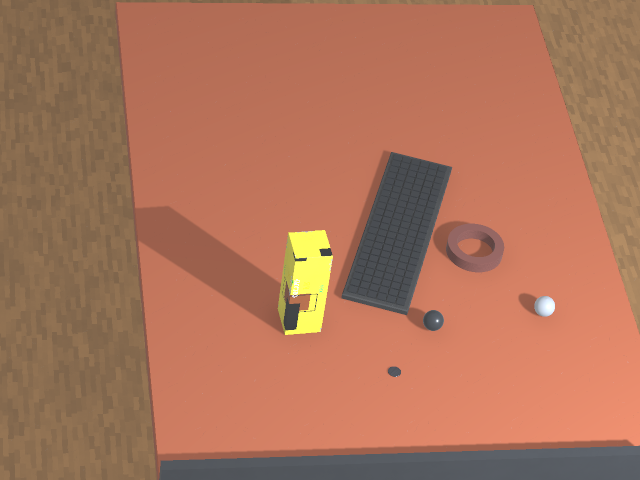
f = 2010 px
the spot at 77,155/the ball at 433,320 farther from lens: spot at 77,155
which farther the spot at 104,135 vs the box at 304,282: spot at 104,135
depth reading for the keyboard at 397,234 (m): 3.96
the spot at 551,470 range from camera (m): 3.44
the spot at 444,182 depth estimate (m): 4.09
Distance (the box at 304,282, the spot at 551,470) (m): 0.58
depth reading for the spot at 382,295 (m): 3.83
